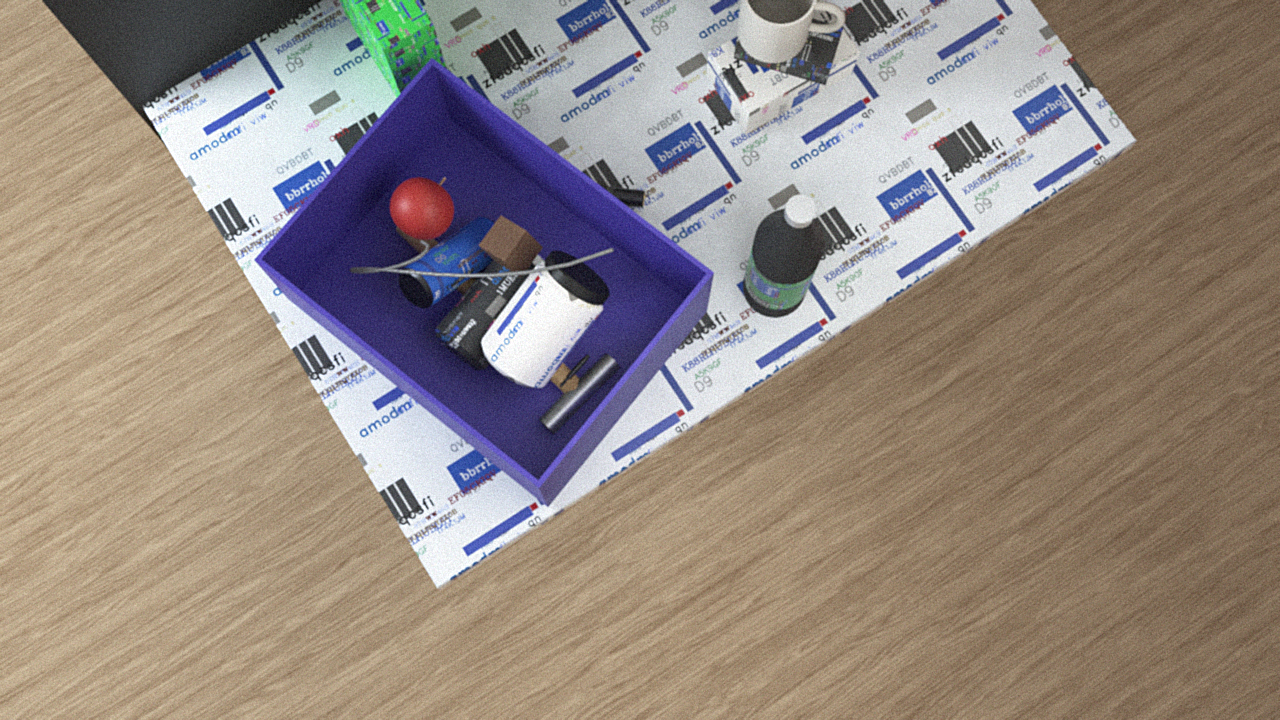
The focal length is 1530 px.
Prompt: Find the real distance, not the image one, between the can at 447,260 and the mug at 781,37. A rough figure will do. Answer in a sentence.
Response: It comes to 0.5 metres.

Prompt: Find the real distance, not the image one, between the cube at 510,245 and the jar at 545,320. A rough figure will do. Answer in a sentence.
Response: It comes to 0.1 metres.

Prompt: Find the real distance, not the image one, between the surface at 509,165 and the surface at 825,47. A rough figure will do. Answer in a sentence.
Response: It comes to 0.4 metres.

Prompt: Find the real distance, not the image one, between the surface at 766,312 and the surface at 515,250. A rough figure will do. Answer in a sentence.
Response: It comes to 0.3 metres.

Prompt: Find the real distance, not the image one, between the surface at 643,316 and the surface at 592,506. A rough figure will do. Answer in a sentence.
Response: It comes to 0.8 metres.

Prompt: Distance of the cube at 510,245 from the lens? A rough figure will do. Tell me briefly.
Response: Roughly 1.7 metres from the viewpoint.

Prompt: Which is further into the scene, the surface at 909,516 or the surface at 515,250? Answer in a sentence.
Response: That would be the surface at 909,516.

